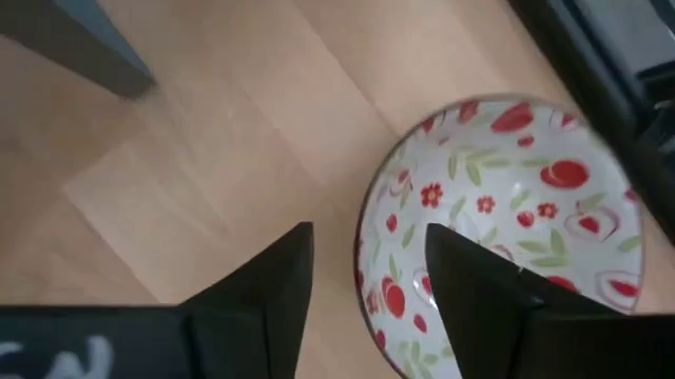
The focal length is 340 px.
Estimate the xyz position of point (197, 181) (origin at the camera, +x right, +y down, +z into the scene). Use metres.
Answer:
(-0.074, -0.005, 0.180)

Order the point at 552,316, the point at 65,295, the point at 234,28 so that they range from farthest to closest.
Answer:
the point at 234,28
the point at 65,295
the point at 552,316

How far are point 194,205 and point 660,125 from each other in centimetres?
28.1

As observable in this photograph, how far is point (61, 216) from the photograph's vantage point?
6.59 inches

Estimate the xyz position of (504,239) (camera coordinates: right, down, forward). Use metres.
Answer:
(0.092, 0.027, 0.189)

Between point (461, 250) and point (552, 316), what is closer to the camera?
point (552, 316)

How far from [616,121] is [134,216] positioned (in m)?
0.287

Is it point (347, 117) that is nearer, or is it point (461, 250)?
point (461, 250)

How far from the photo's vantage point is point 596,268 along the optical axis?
17.2 centimetres

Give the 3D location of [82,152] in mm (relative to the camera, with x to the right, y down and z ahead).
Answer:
(-129, -20, 172)

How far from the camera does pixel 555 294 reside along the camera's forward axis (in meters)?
0.063

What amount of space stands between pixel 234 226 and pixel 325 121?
3.01 inches

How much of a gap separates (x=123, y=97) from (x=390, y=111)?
14.5 centimetres

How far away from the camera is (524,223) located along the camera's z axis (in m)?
0.188

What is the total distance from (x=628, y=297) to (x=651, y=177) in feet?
0.322

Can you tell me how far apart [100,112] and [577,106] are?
285 mm

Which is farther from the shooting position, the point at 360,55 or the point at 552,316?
the point at 360,55

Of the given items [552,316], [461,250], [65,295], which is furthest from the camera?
[65,295]

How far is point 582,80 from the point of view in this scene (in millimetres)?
216

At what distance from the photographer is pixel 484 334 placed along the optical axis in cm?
7.3

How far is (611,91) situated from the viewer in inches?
8.31

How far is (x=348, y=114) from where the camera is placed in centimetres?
19.8

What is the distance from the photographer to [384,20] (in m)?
0.208
